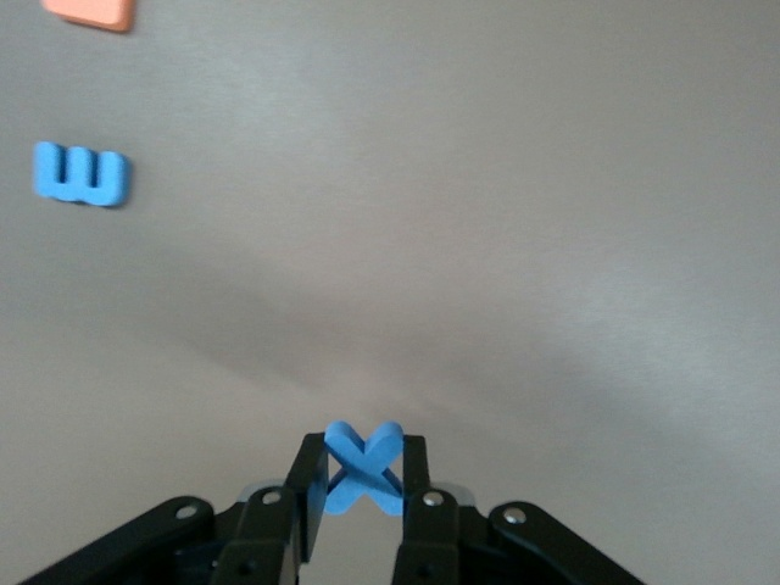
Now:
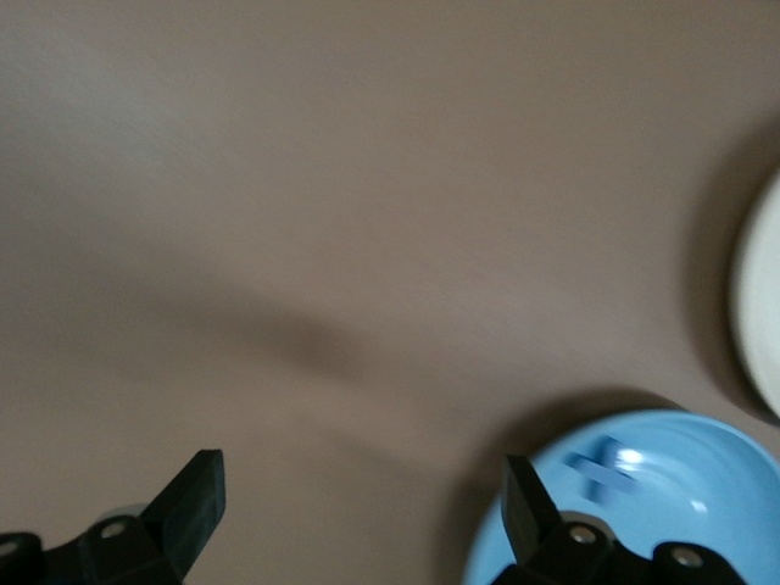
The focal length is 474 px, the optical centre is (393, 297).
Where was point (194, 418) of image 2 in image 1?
[655, 479]
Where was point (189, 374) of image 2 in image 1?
[659, 439]
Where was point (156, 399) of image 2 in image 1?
[626, 459]
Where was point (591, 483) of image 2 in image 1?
out of view
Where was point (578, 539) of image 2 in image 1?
on the gripper
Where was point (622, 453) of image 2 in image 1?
out of view
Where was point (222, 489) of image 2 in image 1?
on the gripper
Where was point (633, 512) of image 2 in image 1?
out of view
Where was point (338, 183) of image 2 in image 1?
out of view
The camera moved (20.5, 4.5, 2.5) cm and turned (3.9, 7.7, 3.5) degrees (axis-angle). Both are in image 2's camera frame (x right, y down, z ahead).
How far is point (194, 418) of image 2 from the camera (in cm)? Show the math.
In image 1: (655, 479)
Lens distortion: small
Corrected for the turn = (655, 479) rotated by (-3.9, -7.7, -3.5) degrees = (594, 490)
Shift in x = 594 − 194 = 400 px
Pixels from centre = 594 − 393 = 201 px
Depth = (focal length × move right − pixels from centre × move ahead) ÷ shift = (474 × 20.5 − 201 × 2.5) ÷ 400 = (9717 − 502.5) ÷ 400 = 9214.5 ÷ 400 = 23.0 cm
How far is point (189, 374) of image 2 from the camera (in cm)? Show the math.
In image 1: (659, 439)
Lens distortion: small
Corrected for the turn = (659, 439) rotated by (-3.9, -7.7, -3.5) degrees = (594, 450)
Shift in x = 594 − 189 = 405 px
Pixels from centre = 594 − 393 = 201 px
Depth = (focal length × move right − pixels from centre × move ahead) ÷ shift = (474 × 20.5 − 201 × 2.5) ÷ 405 = (9717 − 502.5) ÷ 405 = 9214.5 ÷ 405 = 22.8 cm
